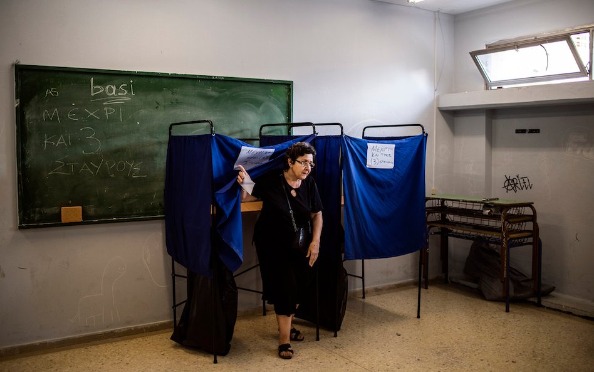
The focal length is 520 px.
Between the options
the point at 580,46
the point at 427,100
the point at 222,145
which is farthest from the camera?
the point at 427,100

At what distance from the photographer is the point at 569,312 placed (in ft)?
14.3

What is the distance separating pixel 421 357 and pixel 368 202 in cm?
111

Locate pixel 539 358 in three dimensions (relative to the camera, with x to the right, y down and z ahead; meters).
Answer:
(1.60, 1.14, 3.43)

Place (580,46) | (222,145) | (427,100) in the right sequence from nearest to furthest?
(222,145), (580,46), (427,100)

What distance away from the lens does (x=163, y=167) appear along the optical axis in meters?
3.87

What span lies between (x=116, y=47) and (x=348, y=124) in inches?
83.5

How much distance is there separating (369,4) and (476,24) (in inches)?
47.2

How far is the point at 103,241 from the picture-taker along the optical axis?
3.71 metres

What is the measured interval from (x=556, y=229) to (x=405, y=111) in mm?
1774

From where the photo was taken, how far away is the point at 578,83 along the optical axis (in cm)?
429

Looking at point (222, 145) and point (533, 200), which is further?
point (533, 200)

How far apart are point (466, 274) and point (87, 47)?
392cm

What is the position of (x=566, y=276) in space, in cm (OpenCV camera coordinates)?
(242, 82, 468)

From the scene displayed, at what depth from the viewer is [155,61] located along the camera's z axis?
383 cm

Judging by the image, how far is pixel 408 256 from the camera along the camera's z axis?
5.31 m

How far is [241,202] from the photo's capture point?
145 inches

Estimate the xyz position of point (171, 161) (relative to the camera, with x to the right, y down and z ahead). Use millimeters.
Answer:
(-892, -174, 3699)

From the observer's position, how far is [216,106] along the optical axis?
160 inches

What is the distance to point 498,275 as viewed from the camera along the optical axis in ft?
15.6

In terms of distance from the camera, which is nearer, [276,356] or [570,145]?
[276,356]

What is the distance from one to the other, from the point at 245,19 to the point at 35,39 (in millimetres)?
1544

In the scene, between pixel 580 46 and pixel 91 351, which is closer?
pixel 91 351
